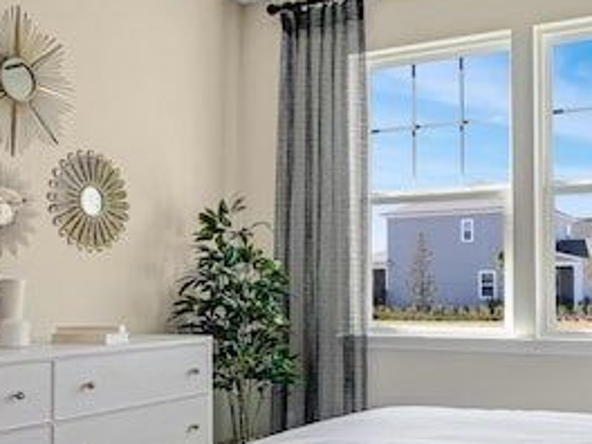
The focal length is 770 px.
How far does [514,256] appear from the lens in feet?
11.7

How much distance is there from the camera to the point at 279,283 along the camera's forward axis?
3735mm

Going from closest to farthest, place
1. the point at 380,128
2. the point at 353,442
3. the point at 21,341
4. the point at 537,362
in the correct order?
the point at 353,442, the point at 21,341, the point at 537,362, the point at 380,128

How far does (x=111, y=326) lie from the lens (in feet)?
10.8

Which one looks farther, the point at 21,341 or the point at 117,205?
the point at 117,205

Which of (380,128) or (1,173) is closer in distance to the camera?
(1,173)

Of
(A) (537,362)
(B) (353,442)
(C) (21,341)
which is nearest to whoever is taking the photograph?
(B) (353,442)

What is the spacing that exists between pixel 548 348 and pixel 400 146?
4.36 ft

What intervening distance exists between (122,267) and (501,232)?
5.93 feet

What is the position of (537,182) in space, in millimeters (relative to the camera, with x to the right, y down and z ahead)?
(1137, -184, 3546)

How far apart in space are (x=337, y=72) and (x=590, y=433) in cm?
262

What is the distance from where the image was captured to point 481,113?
3.82 meters

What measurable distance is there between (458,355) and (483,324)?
0.69 ft

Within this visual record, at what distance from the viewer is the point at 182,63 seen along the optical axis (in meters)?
4.13

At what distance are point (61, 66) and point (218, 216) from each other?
0.94m

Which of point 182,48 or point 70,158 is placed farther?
point 182,48

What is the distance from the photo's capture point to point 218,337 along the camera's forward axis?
3.67m

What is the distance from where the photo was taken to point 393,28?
4.00 meters

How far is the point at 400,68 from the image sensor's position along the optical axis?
4079 mm

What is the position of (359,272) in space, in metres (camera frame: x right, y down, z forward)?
(0.33, 0.26, 3.85)

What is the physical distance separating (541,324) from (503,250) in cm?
41

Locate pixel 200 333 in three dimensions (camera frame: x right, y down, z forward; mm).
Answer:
(-457, 549, 3773)

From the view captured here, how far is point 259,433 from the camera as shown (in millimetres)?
4091
